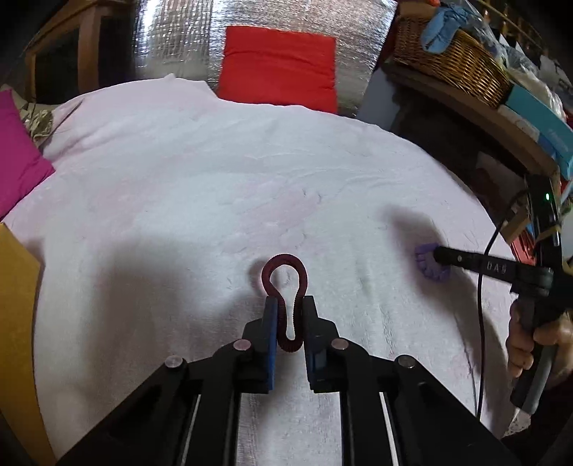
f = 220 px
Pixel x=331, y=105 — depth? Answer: Roughly 61.4 cm.
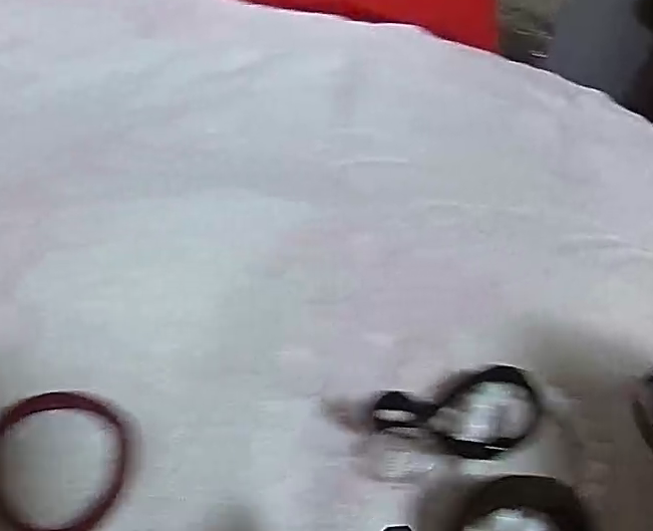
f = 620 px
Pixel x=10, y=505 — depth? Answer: Roughly 14.0 cm.
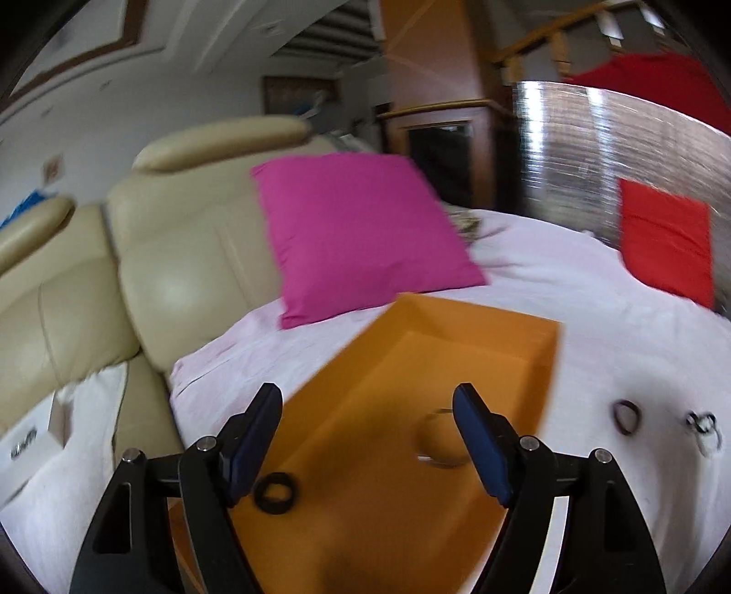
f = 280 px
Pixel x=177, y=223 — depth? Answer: Roughly 45.4 cm.
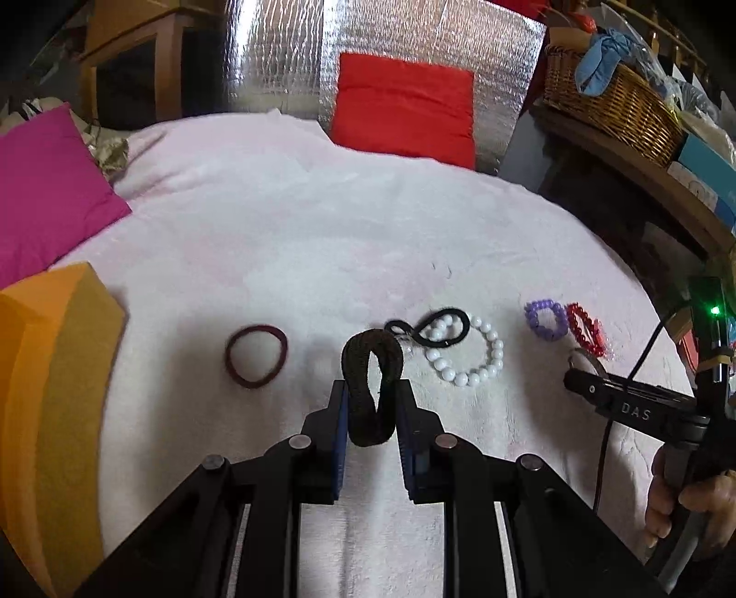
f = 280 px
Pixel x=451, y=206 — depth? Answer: Roughly 37.5 cm.
